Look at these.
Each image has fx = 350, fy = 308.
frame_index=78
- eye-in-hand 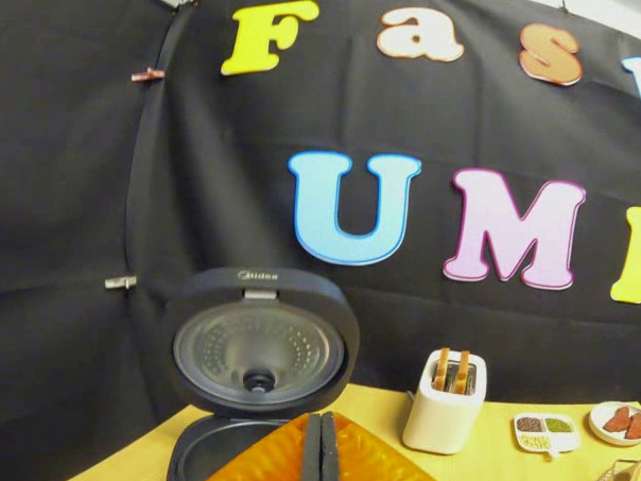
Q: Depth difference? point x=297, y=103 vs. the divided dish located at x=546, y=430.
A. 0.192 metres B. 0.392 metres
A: B
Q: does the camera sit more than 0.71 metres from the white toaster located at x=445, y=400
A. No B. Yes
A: A
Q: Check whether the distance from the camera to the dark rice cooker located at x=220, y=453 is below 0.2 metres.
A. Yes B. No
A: B
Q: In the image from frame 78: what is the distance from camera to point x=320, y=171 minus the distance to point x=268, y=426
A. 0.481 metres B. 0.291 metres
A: A
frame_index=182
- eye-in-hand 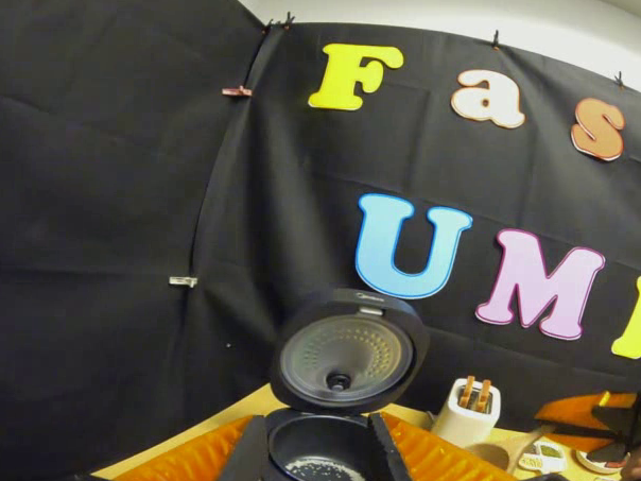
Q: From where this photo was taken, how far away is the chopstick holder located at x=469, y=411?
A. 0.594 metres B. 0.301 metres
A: A
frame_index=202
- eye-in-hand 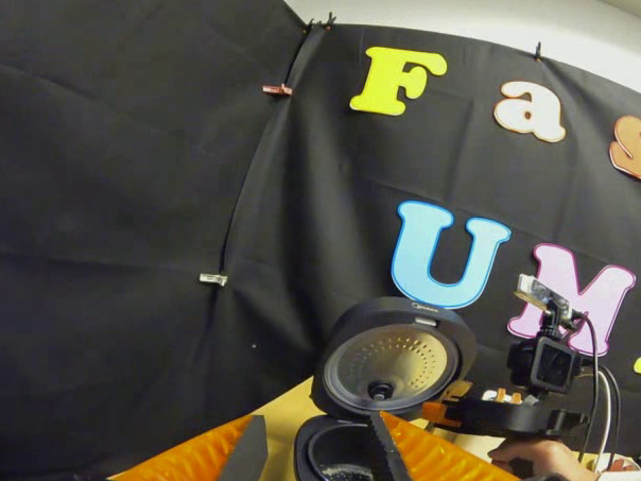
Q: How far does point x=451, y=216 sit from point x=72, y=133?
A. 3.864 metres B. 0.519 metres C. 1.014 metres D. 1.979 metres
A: C
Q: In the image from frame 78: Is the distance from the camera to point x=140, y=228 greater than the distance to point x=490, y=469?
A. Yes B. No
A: A
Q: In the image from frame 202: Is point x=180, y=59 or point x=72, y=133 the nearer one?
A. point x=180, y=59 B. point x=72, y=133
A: B
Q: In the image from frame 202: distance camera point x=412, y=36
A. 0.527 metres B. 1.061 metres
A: B
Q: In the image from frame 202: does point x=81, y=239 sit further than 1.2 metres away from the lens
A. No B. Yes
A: A
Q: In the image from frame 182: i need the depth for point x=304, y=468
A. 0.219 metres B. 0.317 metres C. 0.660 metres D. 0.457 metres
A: D
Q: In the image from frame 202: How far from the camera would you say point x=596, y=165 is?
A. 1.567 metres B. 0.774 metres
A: B
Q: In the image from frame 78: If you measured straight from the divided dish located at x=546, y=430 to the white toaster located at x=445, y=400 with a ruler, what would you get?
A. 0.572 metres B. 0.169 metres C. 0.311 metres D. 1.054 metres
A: C
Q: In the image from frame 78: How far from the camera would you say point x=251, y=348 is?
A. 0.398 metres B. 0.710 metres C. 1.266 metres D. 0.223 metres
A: A
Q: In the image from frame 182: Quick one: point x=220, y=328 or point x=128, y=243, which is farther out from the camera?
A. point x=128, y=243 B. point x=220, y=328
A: B
